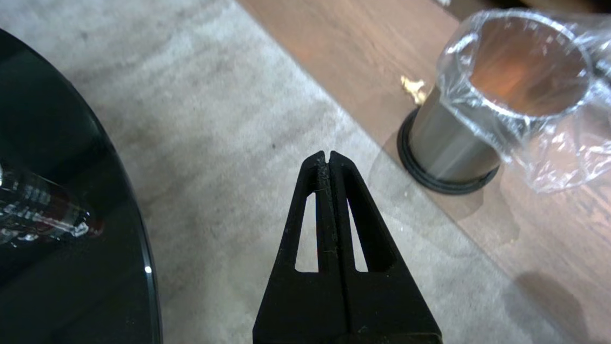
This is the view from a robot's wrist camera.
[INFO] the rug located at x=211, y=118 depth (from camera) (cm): 86.1
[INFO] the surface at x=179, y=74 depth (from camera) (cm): 91.2
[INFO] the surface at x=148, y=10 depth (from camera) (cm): 99.4
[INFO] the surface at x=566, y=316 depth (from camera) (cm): 69.0
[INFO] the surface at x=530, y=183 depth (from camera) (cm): 51.5
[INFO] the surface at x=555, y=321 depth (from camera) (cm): 68.6
